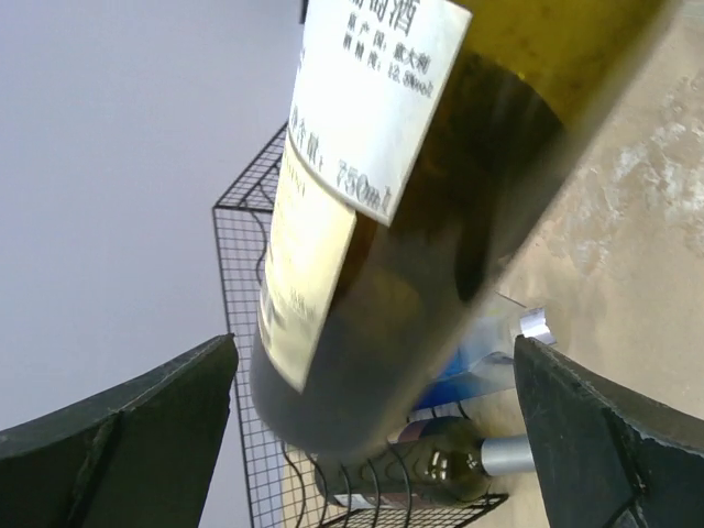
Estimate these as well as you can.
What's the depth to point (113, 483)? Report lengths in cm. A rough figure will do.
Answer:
9 centimetres
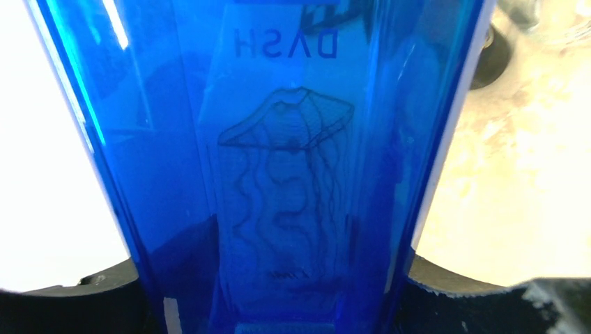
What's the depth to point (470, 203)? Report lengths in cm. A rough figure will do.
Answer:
36 centimetres
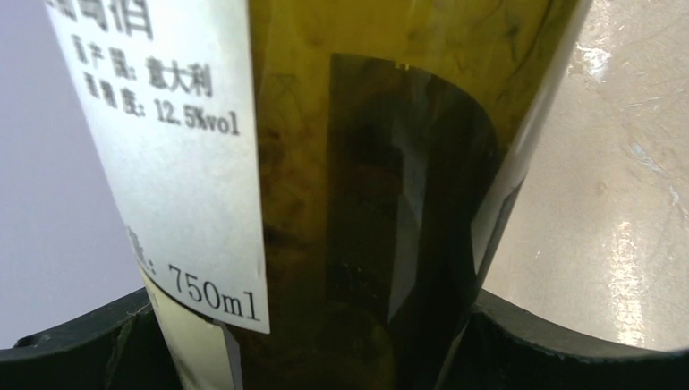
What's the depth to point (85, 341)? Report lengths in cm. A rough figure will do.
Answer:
7 centimetres
